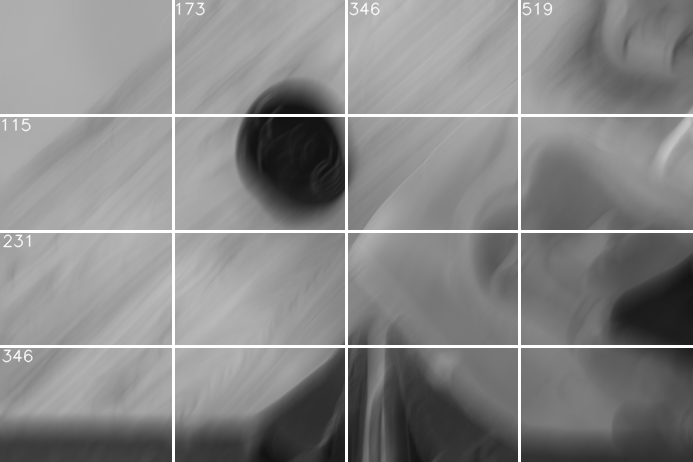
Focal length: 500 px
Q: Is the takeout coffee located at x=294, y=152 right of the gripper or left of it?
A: Left
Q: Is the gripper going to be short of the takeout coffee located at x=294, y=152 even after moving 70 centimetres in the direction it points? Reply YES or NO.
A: NO
